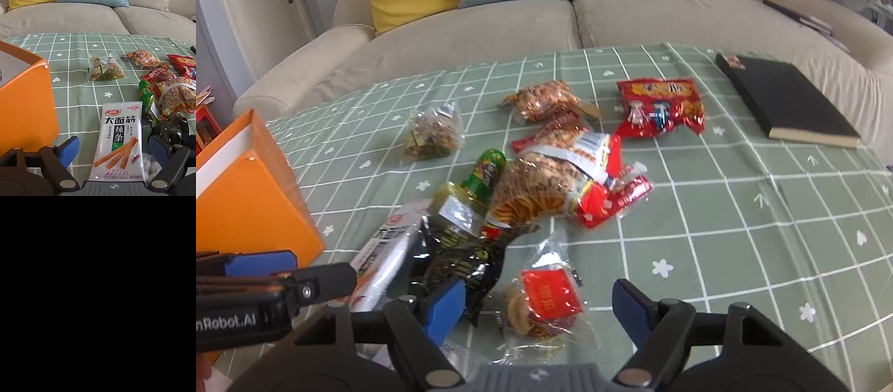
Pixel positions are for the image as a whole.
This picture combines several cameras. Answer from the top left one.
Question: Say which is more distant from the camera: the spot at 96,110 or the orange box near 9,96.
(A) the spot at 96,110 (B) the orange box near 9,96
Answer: A

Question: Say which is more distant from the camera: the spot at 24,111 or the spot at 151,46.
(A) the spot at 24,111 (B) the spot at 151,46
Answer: B

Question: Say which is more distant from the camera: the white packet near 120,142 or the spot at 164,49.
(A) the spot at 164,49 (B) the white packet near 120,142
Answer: A

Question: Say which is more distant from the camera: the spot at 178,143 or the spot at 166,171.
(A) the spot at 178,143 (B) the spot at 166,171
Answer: A

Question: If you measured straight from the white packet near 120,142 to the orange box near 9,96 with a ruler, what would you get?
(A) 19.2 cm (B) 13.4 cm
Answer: B

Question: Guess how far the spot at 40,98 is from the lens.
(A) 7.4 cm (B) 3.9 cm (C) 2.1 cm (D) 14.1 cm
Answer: D

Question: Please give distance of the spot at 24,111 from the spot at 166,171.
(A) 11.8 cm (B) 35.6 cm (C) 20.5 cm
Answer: A

